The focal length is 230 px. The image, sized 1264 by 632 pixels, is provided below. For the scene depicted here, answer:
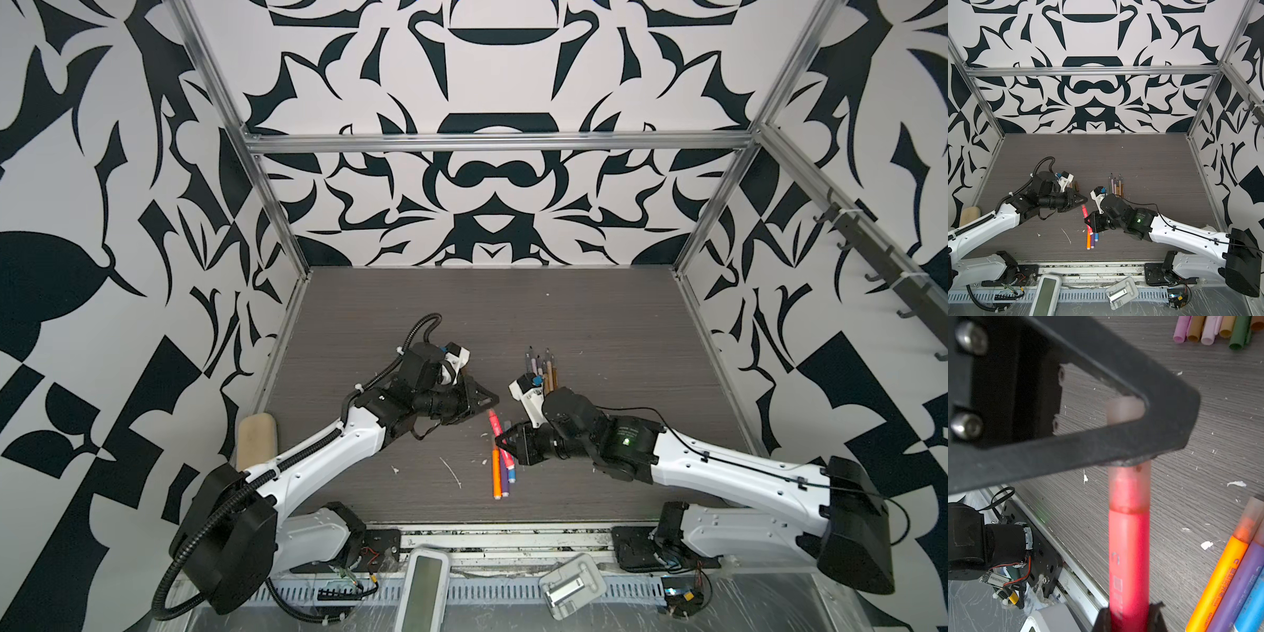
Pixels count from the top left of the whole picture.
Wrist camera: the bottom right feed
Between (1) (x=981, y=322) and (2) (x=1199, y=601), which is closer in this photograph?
(1) (x=981, y=322)

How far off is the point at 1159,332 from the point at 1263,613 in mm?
300

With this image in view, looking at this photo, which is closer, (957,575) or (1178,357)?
(1178,357)

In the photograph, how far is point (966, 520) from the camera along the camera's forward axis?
32.6 centimetres

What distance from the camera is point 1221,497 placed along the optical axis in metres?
0.211

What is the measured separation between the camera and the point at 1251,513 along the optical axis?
181 mm

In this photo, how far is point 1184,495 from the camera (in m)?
0.236

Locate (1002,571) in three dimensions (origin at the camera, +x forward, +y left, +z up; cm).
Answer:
(40.9, 17.1, -15.6)

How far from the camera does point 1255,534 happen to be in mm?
178

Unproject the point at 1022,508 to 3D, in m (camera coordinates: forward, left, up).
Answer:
(0.451, 0.152, -0.061)

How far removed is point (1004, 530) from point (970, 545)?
2.41 inches

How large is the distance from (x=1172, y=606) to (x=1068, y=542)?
0.176 meters

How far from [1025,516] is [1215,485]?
1.092 feet

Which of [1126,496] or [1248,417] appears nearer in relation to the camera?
[1126,496]

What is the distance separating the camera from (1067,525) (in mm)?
356

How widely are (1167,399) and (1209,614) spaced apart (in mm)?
199

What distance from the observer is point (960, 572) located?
313mm

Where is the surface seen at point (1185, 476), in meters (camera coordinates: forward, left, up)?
(0.239, -0.084, -0.003)

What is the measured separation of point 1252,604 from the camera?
0.168 metres

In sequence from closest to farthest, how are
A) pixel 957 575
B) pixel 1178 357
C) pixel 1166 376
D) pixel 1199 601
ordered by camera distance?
pixel 1166 376, pixel 1199 601, pixel 1178 357, pixel 957 575

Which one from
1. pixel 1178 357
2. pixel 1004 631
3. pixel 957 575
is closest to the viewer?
pixel 1178 357

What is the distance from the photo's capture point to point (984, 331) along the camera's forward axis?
7.0cm
